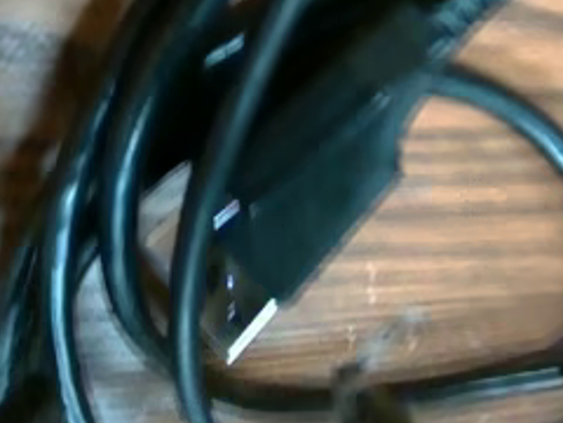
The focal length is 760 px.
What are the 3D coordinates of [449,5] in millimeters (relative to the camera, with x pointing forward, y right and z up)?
(95, 21, 26)

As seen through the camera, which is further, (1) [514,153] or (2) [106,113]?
(1) [514,153]

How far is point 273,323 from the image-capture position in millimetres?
131

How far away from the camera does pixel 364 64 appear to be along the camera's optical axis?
94 mm

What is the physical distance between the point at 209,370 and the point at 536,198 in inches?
2.46

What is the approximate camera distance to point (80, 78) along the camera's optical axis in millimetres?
92

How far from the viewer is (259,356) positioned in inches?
5.32

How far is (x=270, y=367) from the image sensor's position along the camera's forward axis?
13.8 cm

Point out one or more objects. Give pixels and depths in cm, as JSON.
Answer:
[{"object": "black USB plug", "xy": [313, 193], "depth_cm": 10.1}]

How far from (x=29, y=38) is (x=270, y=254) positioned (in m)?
0.043

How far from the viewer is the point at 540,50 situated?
0.114 meters

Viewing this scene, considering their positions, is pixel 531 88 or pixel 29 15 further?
pixel 531 88

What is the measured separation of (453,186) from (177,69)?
5.5cm

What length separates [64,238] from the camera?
0.098 metres

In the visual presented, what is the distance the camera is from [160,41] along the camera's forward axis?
8.7 cm

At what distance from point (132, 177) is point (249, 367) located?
5.4 cm

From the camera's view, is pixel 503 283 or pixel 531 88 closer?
pixel 531 88

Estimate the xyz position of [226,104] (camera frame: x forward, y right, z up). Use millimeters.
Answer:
(93, -7, 13)
